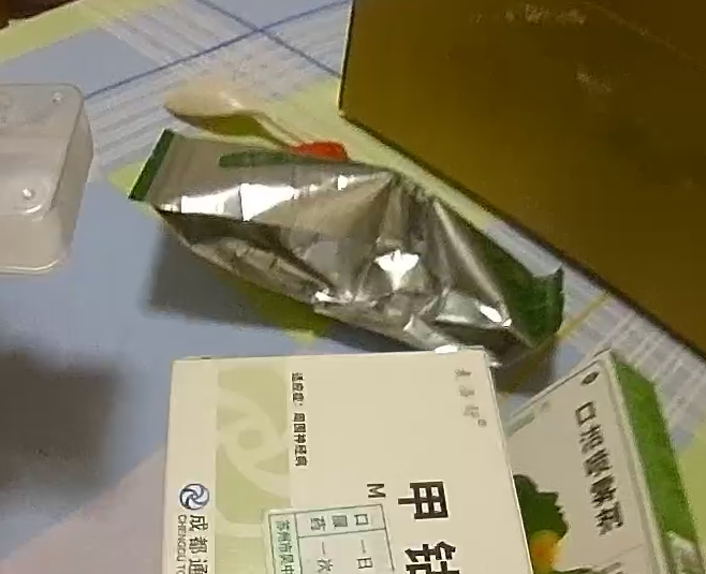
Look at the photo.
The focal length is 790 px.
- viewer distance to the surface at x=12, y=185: 0.22 m
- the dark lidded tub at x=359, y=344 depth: Not visible
